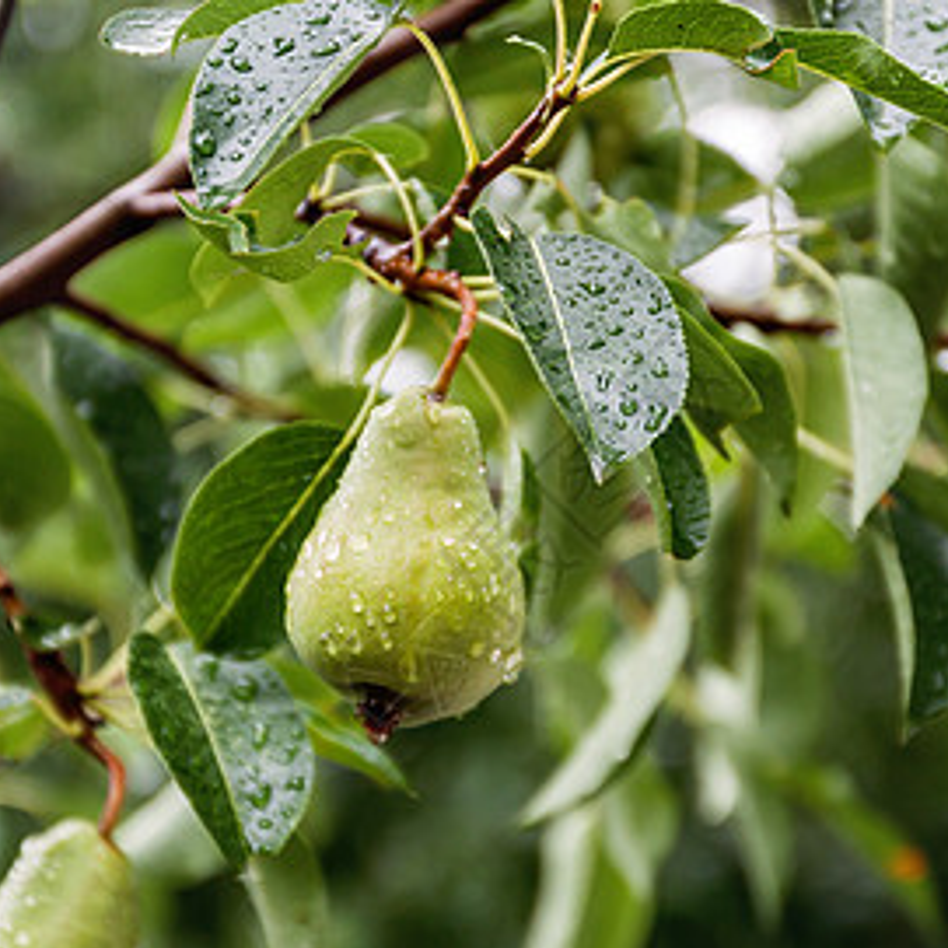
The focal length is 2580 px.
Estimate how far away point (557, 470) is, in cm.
71.1
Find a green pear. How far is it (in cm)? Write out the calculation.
Location: (411, 571)
Endpoints: (404, 722), (418, 390)
Size in the image = √((418 − 404)² + (722 − 390)²) = 332 px
Physical size ≈ 7.6 cm
Distance from the camera = focal length × physical size / size in the image = 2580 × 7.6 / 332 = 59.1 cm
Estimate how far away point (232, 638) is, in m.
0.666
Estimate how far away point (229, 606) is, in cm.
66.3
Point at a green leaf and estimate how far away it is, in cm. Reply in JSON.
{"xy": [904, 89], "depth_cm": 57.5}
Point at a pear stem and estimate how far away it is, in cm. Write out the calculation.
Location: (460, 337)
Endpoints: (442, 400), (460, 274)
Size in the image = √((460 − 442)² + (400 − 274)²) = 127 px
Physical size ≈ 2.9 cm
Distance from the camera = focal length × physical size / size in the image = 2580 × 2.9 / 127 = 58.9 cm
